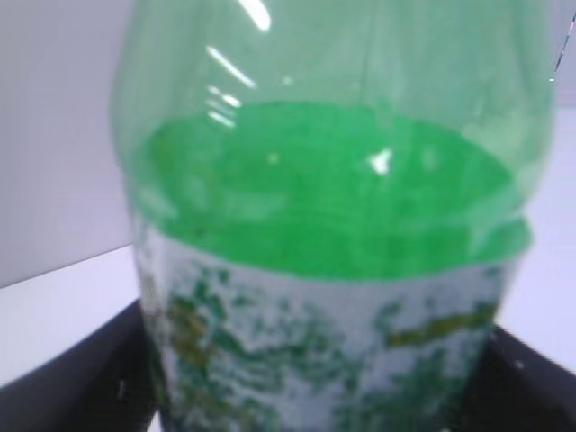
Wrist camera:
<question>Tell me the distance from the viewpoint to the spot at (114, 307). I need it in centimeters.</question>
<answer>About 23.5 centimeters from the camera.</answer>
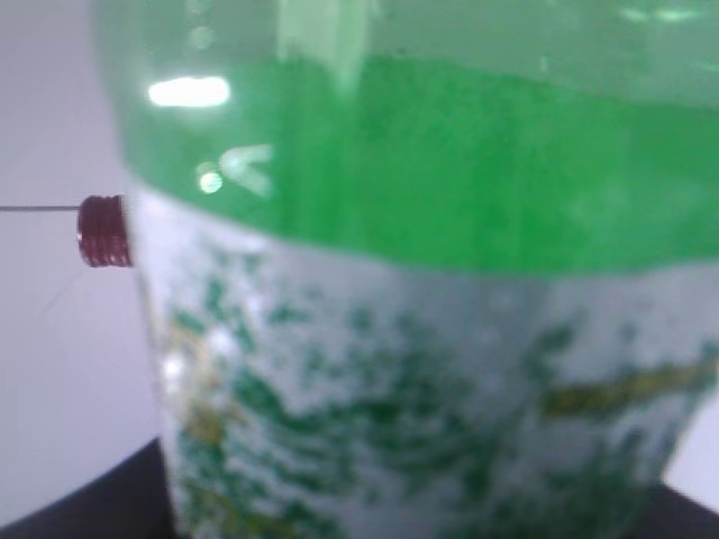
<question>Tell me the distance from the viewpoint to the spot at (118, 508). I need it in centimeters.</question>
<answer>About 6.7 centimeters from the camera.</answer>
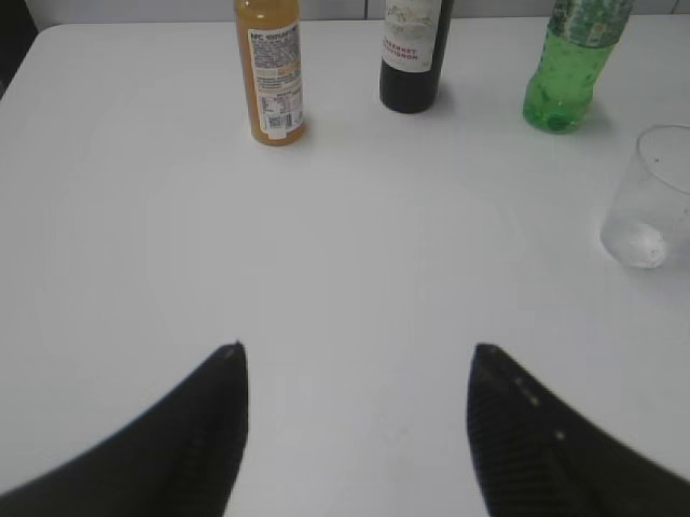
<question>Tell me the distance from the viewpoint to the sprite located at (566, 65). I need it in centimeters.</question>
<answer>About 47.2 centimeters from the camera.</answer>
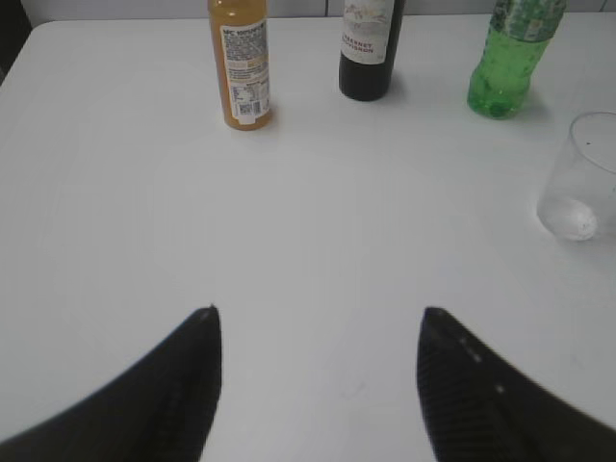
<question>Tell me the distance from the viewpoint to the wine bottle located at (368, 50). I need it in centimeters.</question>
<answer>About 48.9 centimeters from the camera.</answer>
